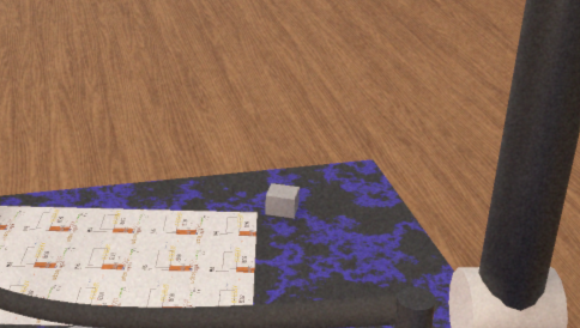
The spot at 579,314 and the spot at 446,231: distance? Report lengths in meters. Leave out the unit.

0.441

What's the distance to the spot at 566,213 from the camera position? Report lengths in meters. Leave out the unit.

2.591

So how far is the spot at 566,213 from the spot at 227,226? Report lengths in meters. Leave out the unit.

1.794

At what distance from the camera does the spot at 557,28 appear? Report lengths in meters. Leave out the unit.

0.498

how far away is the spot at 446,231 from the camera in this shot
Report lengths in meters. Leave out the unit.

2.484

How far is the spot at 227,226 from where the picture was taken? Report lengths in meters. Leave out the unit.

1.017

